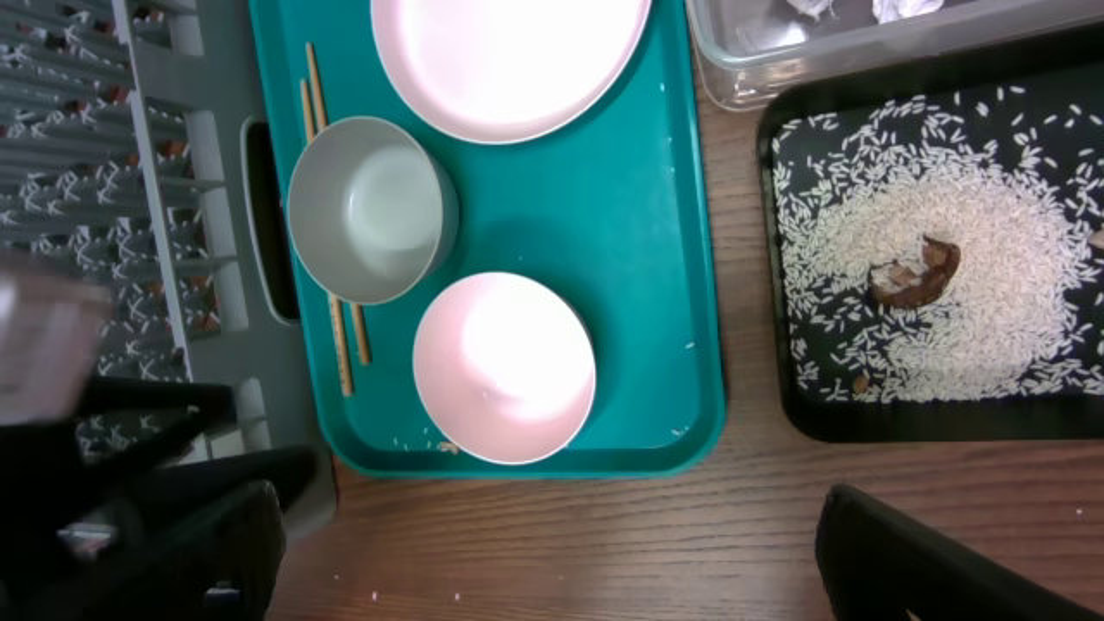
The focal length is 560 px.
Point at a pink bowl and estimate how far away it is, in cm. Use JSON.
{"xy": [504, 354], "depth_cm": 38.7}
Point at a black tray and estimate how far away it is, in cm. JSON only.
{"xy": [1056, 59], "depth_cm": 27.0}
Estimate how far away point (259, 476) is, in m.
0.20
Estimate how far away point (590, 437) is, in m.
0.38
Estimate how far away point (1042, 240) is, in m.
0.28
